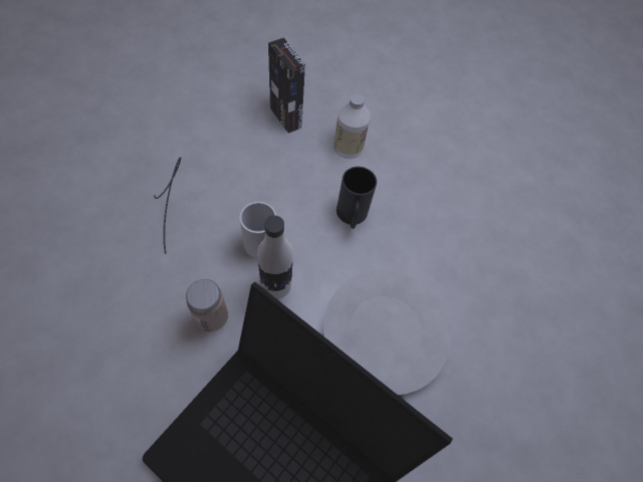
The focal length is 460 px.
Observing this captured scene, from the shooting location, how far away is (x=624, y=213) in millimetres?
1039

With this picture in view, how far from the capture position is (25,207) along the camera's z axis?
0.93 m

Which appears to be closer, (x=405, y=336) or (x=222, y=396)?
(x=222, y=396)

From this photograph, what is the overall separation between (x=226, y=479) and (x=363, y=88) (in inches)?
35.99

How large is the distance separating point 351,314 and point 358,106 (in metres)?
0.42

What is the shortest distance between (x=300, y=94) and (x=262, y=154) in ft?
0.51

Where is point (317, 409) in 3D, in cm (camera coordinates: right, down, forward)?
(-0.6, 27.4, 75.3)

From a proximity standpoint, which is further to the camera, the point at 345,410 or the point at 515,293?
the point at 515,293

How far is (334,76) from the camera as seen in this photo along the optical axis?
1.18 m

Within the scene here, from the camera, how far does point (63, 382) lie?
2.560 feet

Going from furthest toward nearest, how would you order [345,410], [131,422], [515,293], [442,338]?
[515,293], [442,338], [131,422], [345,410]

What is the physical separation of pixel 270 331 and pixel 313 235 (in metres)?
0.30

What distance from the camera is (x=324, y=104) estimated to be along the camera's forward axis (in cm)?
113.0

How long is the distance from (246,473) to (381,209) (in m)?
0.57

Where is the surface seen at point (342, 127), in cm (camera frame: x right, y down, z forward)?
(4.4, -24.2, 97.9)

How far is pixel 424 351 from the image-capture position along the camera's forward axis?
0.84 meters

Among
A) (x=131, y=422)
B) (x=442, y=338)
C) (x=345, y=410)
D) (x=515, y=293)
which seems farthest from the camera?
(x=515, y=293)

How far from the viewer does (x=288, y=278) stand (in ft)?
2.71

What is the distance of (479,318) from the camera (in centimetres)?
89.1

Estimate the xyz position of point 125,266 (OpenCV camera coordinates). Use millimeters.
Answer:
(-378, 49, 888)

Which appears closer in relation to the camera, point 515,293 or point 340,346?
point 340,346

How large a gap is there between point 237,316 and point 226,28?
811 millimetres

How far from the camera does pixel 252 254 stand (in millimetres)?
910
